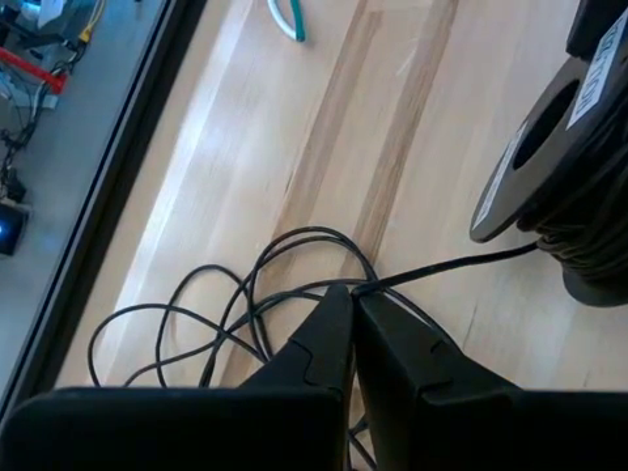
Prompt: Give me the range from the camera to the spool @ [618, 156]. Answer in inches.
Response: 3.6 in

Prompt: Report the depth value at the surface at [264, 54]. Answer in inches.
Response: 10.1 in

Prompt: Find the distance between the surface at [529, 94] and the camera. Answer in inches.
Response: 6.4 in

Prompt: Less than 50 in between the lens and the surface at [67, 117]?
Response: no

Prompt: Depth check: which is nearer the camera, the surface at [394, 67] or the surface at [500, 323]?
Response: the surface at [500, 323]

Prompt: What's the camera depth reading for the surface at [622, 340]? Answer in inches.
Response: 5.0 in

